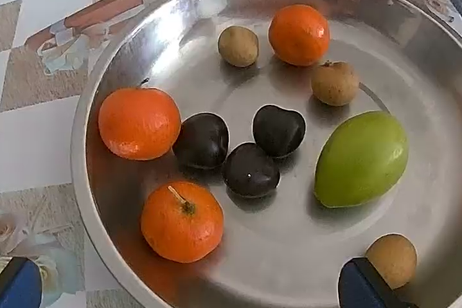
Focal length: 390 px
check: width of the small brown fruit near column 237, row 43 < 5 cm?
Yes
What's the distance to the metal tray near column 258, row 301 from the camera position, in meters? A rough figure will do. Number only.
0.17
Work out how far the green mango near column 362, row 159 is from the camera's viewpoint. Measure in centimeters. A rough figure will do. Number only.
17
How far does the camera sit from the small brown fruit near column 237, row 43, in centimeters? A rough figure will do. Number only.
22
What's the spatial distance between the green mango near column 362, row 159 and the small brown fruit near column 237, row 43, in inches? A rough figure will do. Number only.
4
